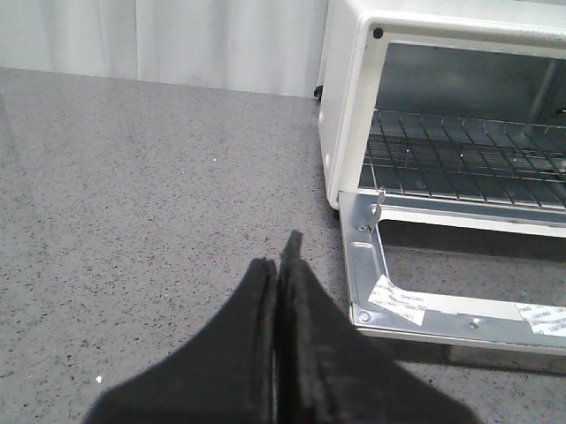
The distance from the camera to pixel (x=175, y=298) is 337 millimeters.
Depth comparison of pixel (x=456, y=125) and pixel (x=46, y=76): the farther is pixel (x=46, y=76).
Looking through the camera, pixel (x=447, y=359) is about 309 millimeters away.
